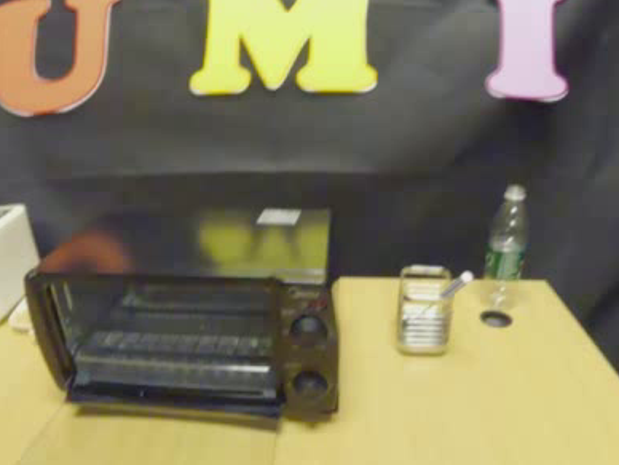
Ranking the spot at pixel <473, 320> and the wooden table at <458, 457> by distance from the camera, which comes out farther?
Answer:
spot at pixel <473, 320>
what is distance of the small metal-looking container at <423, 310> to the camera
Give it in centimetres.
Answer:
69.2
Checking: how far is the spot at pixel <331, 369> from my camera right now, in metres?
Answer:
0.542
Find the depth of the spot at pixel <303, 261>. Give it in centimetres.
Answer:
56.7
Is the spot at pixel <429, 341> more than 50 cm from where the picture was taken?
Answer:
Yes.
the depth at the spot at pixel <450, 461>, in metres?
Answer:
0.471
